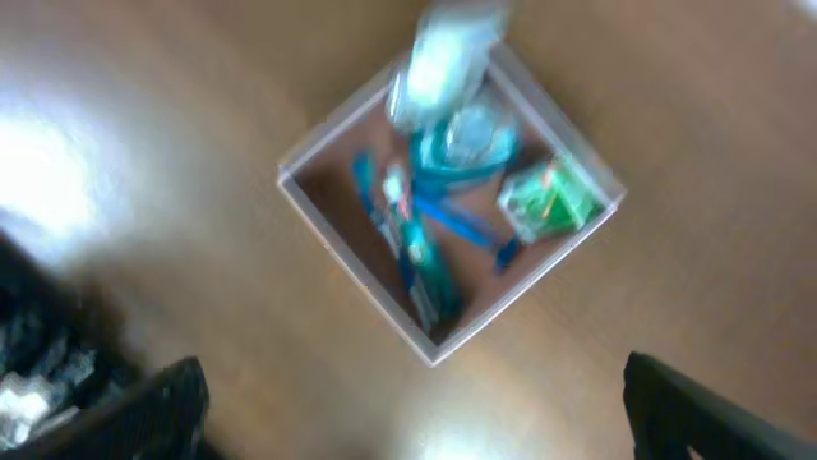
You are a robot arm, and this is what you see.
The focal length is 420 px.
> how far forward along the gripper's axis is the box seen at (315,183) relative to the finger tips
Report lengths in cm.
Looks like 32.4 cm.
> Check: the box seen at (315,183) lies to the left of the end effector?
Yes
